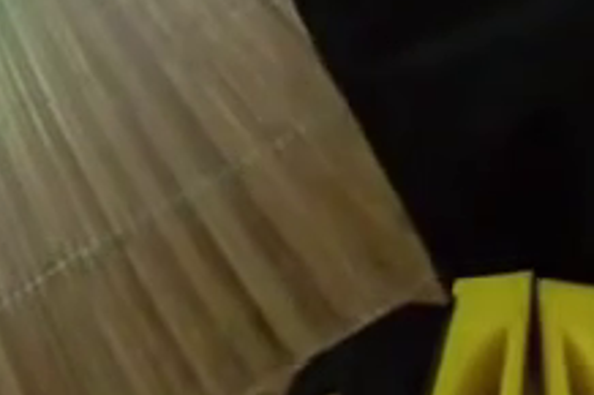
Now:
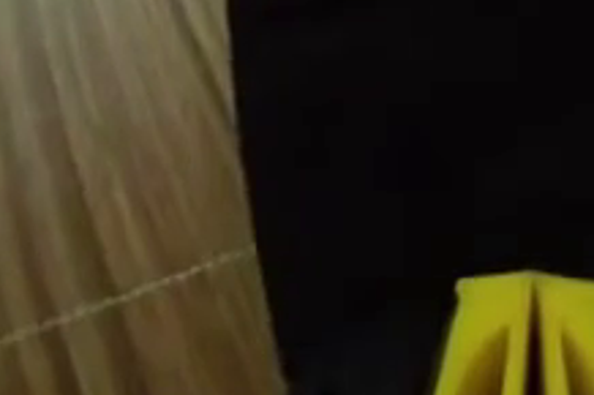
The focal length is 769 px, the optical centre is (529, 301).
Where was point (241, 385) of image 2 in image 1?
[348, 206]
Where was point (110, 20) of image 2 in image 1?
out of view
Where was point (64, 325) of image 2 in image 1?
[190, 195]
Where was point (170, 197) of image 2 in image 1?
[258, 88]
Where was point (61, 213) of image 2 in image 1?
[169, 119]
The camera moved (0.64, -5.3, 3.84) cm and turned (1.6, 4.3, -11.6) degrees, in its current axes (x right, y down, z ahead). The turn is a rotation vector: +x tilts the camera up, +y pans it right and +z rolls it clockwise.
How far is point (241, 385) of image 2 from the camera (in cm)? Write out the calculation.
Same point in image 1: (348, 206)
Lens distortion: too large to triangulate
Depth ≈ 17.6 cm
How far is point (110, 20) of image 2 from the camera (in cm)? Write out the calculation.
Same point in image 1: out of view, so can't triangulate
Depth ≈ 22.0 cm
